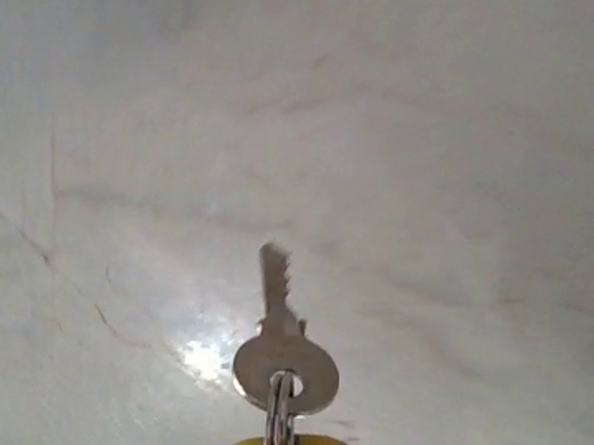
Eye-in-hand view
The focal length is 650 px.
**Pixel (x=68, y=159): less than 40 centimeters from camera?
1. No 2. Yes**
2

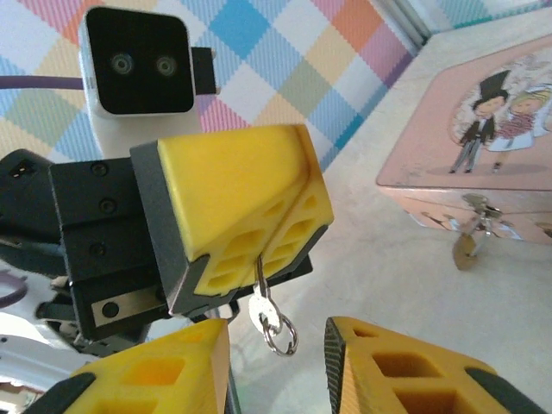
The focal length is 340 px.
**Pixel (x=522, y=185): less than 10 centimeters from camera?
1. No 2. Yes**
1

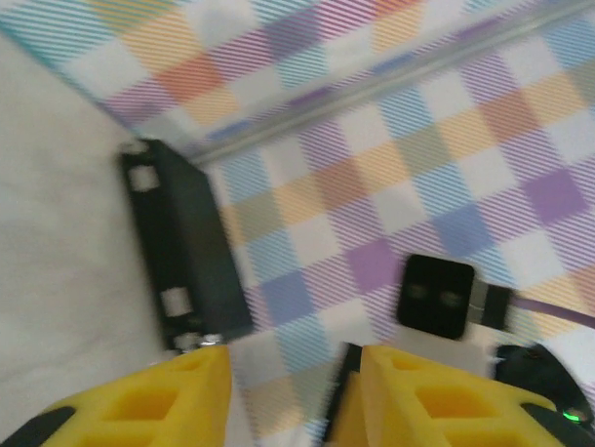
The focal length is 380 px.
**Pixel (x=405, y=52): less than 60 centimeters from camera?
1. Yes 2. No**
2

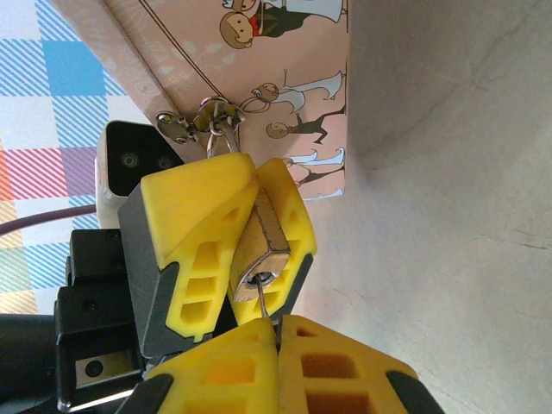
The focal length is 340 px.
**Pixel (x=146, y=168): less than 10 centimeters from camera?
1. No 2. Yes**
1

